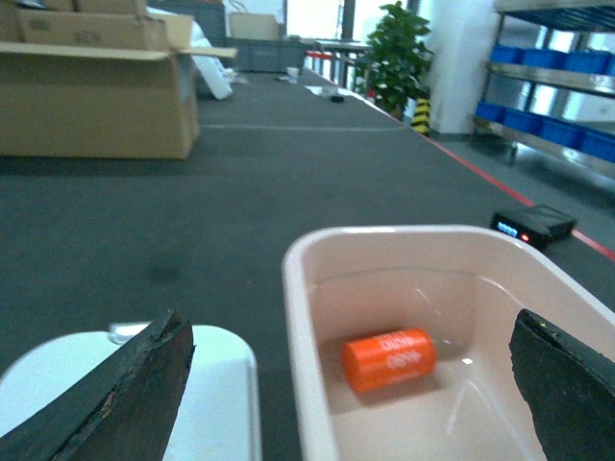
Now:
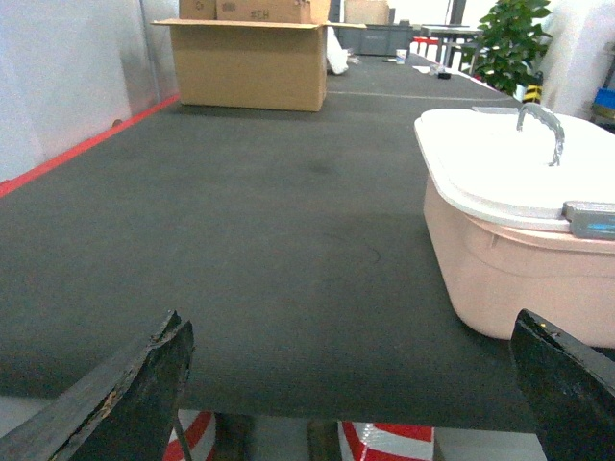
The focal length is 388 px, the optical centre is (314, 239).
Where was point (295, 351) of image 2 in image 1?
out of view
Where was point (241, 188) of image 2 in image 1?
[21, 334]
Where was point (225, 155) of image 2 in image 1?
[20, 254]
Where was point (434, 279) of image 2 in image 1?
out of view
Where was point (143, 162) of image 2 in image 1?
out of view
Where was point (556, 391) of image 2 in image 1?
on the gripper
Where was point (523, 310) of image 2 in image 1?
on the gripper
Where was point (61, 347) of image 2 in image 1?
out of view
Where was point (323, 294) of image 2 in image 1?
out of view
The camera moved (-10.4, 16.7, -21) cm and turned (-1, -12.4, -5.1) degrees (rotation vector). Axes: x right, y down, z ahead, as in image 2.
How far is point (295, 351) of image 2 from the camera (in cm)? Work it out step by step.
Match in image 1: out of view, so can't triangulate
Depth ≈ 38.7 cm
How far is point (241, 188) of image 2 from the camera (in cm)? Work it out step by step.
Match in image 1: (21, 334)
Lens distortion: small
With the camera's turn undone = (21, 334) rotated by (1, 12.4, 5.1) degrees = (131, 296)
Shift in x = 131 − 241 = -110 px
Pixels from centre = 131 − 314 = -183 px
Depth = (focal length × move right − pixels from centre × move ahead) ÷ shift = (388 × (-10.4) − (-183) × (-21)) ÷ (-110) = (-4035.2 − 3843) ÷ (-110) = -7878.2 ÷ (-110) = 71.6 cm
